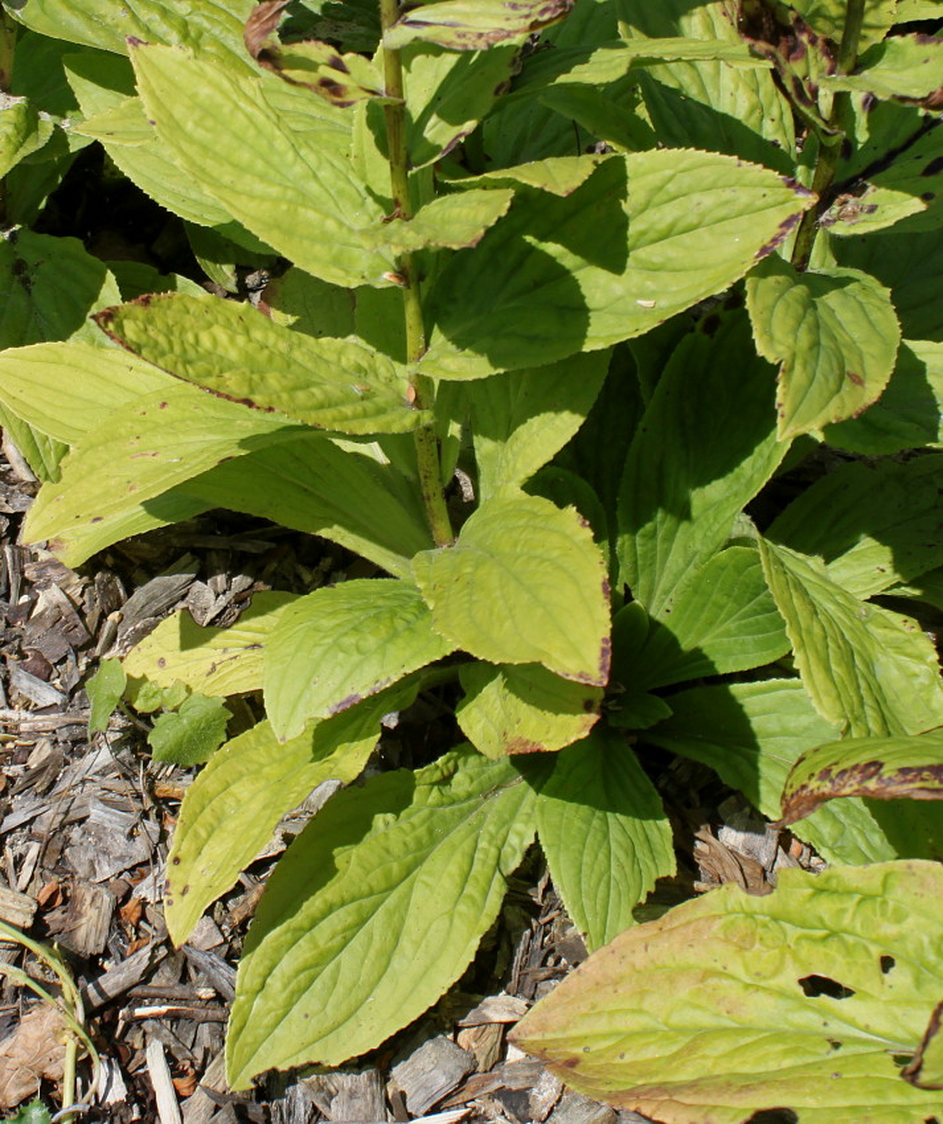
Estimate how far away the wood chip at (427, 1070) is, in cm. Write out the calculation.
Edge pixels: (406, 1110), (473, 1055)
Real span ≈ 3.6 cm
Span in pixels = sqrt((473 - 406)^2 + (1110 - 1055)^2) = 87 px
Focal length ≈ 3900 px
Depth = focal length * real span / span in pixels = 3900 * 3.6 / 87 = 161.4 cm
